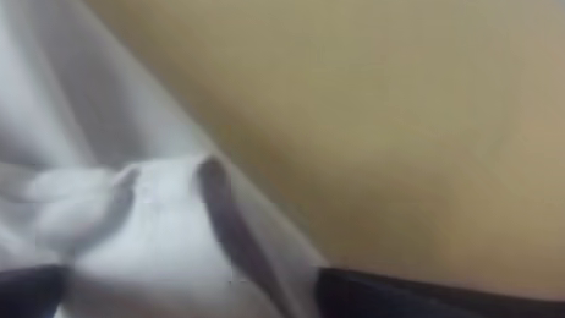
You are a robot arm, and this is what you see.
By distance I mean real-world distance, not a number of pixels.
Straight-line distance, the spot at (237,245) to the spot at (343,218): 2.3 in.
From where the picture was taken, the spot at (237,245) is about 4.3 in away.
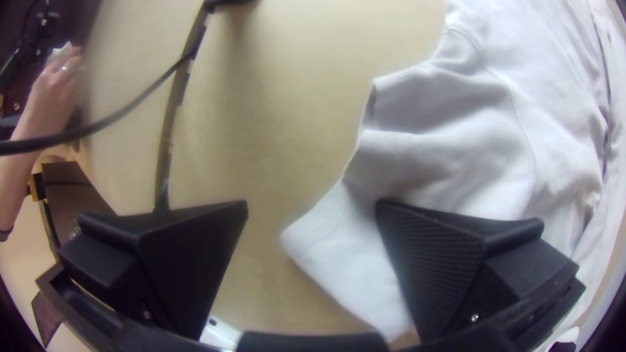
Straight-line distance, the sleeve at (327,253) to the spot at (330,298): 2.3 in.
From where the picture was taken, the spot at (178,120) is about 5.8 in away.
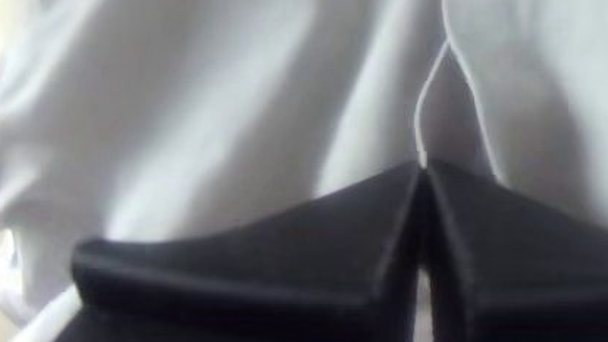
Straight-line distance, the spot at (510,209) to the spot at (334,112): 3.3 in.
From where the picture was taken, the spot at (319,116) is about 5.7 in away.
